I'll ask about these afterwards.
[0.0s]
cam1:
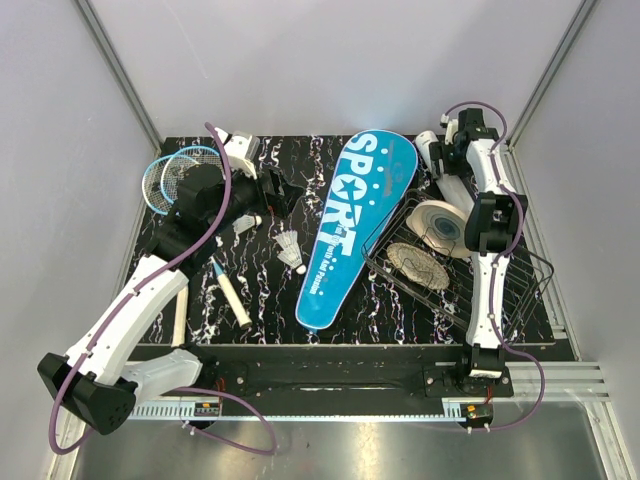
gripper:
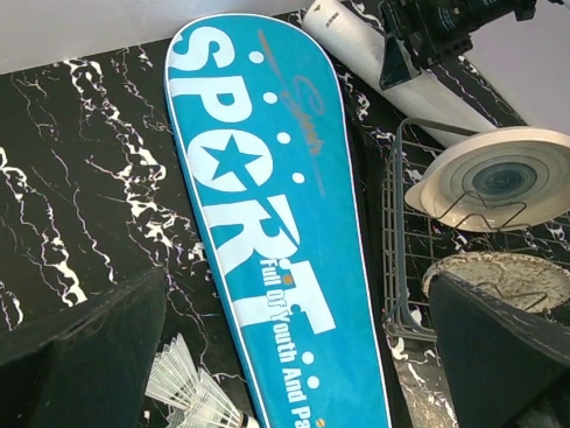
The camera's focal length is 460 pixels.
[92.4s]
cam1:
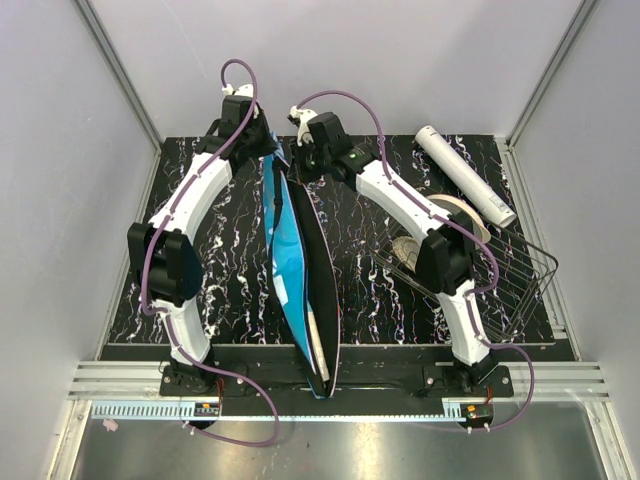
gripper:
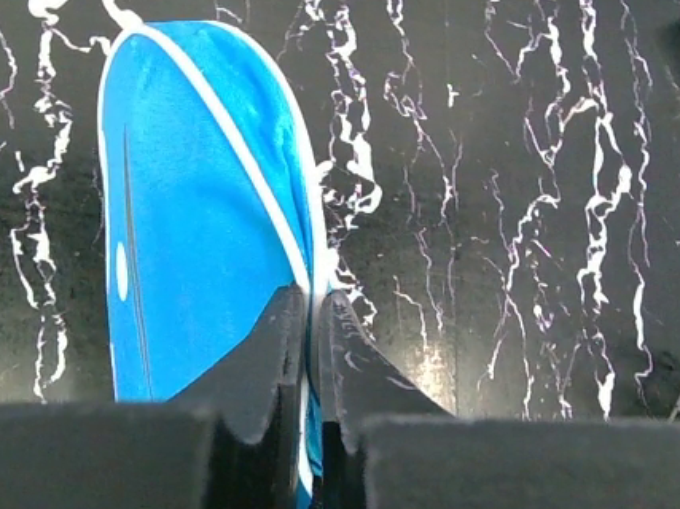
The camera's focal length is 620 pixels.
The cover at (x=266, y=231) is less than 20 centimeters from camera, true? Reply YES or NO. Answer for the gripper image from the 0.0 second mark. NO
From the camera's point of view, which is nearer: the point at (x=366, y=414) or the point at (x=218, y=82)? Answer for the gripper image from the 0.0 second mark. the point at (x=366, y=414)
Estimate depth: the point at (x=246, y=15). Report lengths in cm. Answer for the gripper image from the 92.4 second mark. 37.9 centimeters
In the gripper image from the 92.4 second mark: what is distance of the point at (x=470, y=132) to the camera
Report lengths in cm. 43.4 centimeters
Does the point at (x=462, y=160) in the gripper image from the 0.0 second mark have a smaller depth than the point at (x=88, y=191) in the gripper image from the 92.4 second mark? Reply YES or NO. NO
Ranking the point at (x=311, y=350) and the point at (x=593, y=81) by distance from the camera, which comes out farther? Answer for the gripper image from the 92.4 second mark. the point at (x=593, y=81)
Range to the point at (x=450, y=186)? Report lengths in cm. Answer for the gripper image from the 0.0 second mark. 53.0 centimeters
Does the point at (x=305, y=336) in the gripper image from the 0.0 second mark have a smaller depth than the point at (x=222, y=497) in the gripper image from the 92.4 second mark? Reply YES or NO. NO
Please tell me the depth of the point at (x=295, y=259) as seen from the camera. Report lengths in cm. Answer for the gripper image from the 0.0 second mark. 51.0 centimeters
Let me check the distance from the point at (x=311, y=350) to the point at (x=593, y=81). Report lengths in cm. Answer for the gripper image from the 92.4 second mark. 44.2 centimeters
